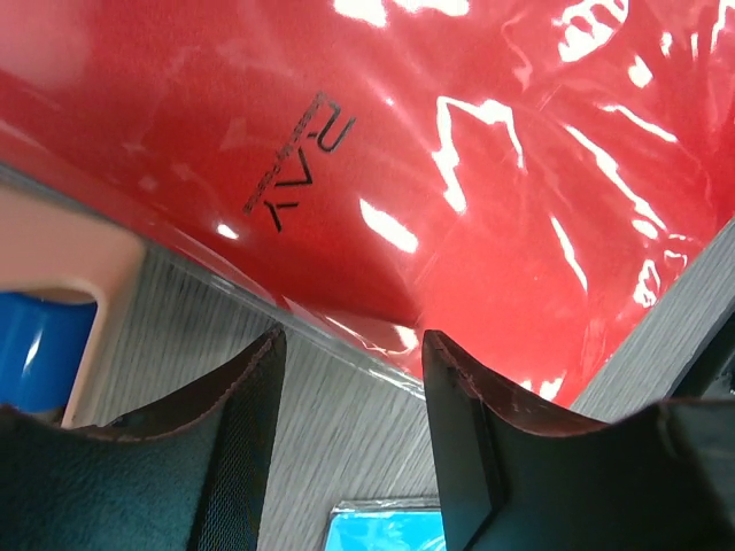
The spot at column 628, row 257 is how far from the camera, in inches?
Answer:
Roughly 6.7 inches.
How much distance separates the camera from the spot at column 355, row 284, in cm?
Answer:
Roughly 14.9 centimeters.
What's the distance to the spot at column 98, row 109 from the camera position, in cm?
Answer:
Roughly 11.5 centimeters.
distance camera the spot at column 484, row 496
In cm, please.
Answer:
Roughly 7.8 centimeters.
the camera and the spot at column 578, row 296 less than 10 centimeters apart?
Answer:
No.
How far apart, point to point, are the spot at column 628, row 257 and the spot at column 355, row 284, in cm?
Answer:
Roughly 10.7 centimeters.
